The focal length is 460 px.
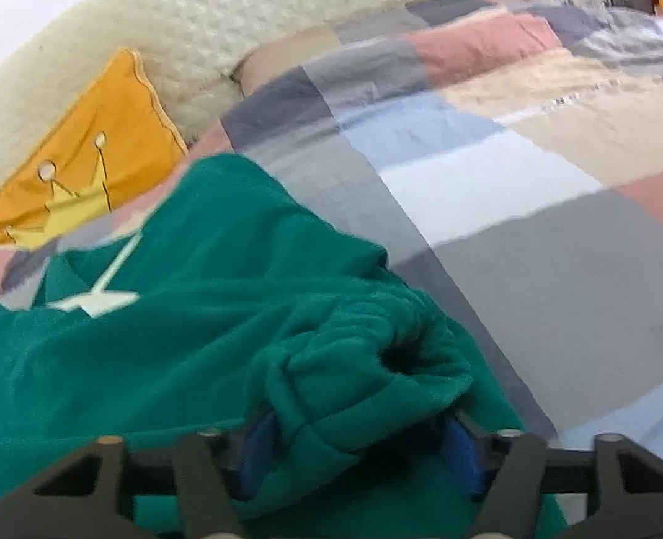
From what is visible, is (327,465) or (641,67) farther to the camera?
(641,67)

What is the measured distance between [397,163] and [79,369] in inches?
15.45

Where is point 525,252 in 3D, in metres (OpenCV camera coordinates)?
(0.130, -0.013, 0.291)

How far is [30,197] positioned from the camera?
908 mm

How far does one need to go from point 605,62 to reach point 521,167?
352mm

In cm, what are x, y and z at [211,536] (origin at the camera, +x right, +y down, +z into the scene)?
(-1.8, 3.9, 5.7)

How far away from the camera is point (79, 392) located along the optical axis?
192 millimetres

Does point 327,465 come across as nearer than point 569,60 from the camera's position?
Yes

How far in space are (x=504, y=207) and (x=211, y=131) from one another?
0.591m

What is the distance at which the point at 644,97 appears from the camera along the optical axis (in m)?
0.432

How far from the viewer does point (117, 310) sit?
0.211 m

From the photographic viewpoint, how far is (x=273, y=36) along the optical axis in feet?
3.130

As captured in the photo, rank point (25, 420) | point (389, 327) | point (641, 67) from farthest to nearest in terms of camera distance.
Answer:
point (641, 67)
point (25, 420)
point (389, 327)

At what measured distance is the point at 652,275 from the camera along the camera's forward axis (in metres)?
0.227

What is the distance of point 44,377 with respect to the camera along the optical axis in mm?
204

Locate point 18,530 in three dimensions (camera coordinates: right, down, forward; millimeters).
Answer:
(-49, 38, 49)

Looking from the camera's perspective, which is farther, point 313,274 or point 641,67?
point 641,67

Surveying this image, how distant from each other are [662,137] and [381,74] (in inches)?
17.69

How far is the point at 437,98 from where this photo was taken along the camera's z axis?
0.647 meters

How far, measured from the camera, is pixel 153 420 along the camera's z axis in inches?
6.44

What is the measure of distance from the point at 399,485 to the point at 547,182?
0.313 metres

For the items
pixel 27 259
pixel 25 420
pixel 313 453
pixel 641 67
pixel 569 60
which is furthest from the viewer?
pixel 27 259

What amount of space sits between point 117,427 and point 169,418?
0.026 metres
